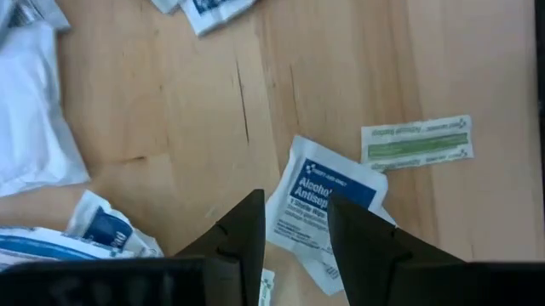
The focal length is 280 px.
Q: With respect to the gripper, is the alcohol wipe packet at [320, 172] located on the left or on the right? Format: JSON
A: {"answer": "right"}
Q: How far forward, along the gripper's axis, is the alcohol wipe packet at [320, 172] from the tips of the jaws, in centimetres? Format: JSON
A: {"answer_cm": 2.5}
